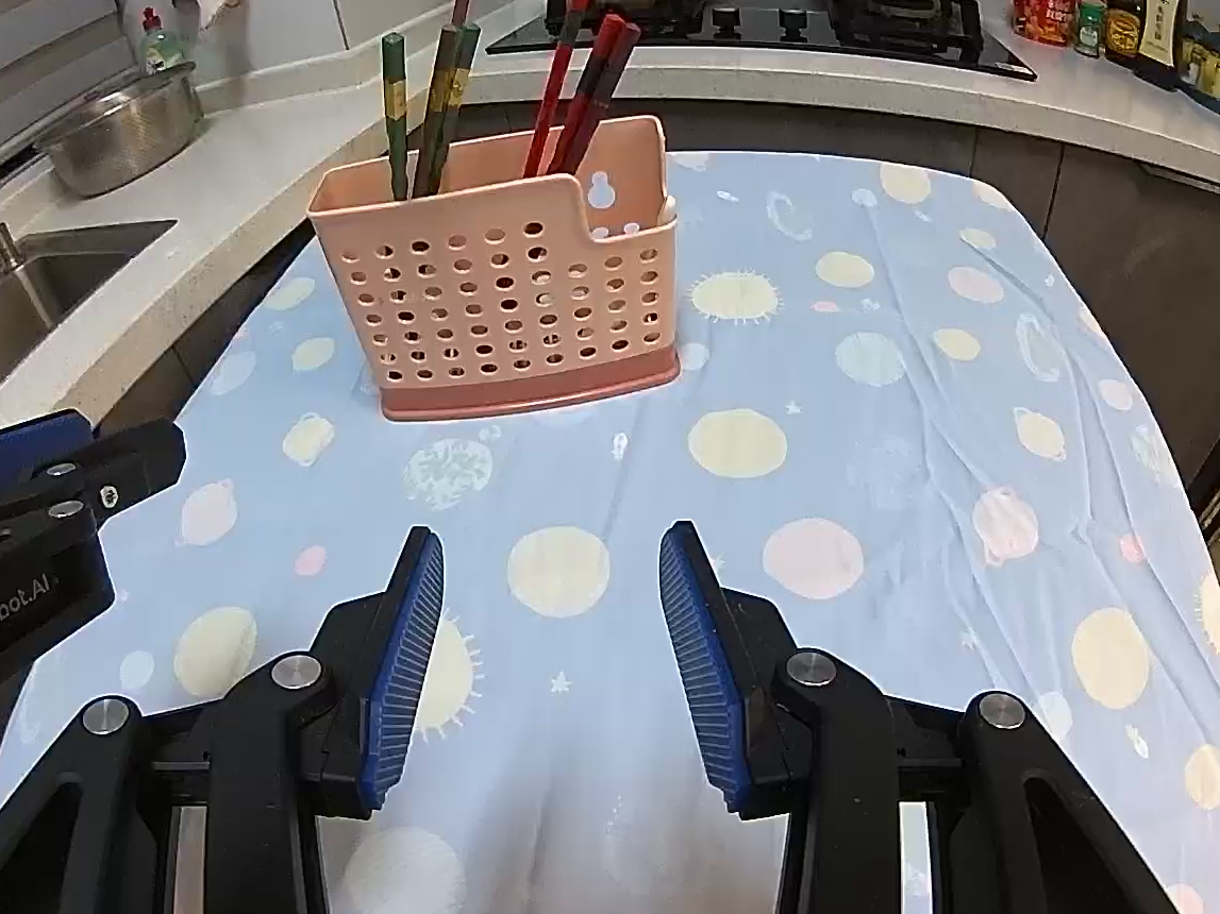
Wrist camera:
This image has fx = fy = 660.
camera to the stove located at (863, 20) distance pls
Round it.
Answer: ~77 centimetres
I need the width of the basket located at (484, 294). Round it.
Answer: ~18 centimetres
